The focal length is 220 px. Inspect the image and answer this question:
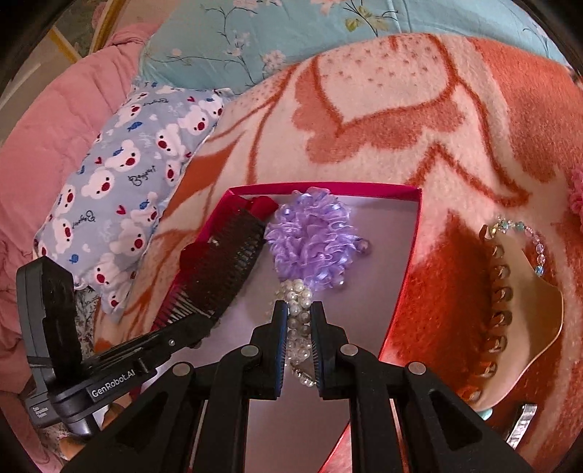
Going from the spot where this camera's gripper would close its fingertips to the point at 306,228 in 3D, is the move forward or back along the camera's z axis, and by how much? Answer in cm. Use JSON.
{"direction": "forward", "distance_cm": 3.1}

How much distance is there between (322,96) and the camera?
0.897 ft

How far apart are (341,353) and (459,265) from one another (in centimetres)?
11.3

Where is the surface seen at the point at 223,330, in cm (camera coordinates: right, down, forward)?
(-6.5, 7.3, 18.6)

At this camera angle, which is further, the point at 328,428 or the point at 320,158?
the point at 320,158

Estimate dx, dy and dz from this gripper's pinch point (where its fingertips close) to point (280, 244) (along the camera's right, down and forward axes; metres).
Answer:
(-0.012, -0.040, 0.032)

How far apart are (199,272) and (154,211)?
27.0 centimetres

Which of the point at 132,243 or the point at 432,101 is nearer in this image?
the point at 432,101

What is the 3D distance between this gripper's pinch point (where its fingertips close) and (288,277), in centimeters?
3.0

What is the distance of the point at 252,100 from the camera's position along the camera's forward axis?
0.36m

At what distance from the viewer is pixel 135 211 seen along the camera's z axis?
1.080 feet

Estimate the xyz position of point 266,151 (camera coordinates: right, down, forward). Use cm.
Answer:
(-4.2, -13.8, 29.4)

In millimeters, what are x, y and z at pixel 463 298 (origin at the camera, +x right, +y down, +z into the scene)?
(111, 32, 115)

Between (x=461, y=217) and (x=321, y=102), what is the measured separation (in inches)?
9.60

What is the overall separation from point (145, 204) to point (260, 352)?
399 millimetres

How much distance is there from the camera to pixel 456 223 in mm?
140

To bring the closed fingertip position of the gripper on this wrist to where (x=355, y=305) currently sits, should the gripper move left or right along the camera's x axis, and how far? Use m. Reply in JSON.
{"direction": "right", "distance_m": 0.039}

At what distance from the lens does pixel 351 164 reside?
0.690 ft

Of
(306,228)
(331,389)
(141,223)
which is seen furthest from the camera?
(141,223)

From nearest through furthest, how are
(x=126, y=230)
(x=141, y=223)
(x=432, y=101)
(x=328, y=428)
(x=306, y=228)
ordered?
(x=328, y=428) → (x=306, y=228) → (x=432, y=101) → (x=126, y=230) → (x=141, y=223)

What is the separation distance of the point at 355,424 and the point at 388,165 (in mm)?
205

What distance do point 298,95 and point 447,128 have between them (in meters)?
0.23

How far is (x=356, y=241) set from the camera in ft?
0.50

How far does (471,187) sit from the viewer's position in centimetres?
14.4

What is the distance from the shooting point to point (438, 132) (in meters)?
0.17

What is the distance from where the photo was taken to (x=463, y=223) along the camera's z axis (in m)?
0.14

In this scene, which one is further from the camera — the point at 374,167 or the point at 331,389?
the point at 374,167
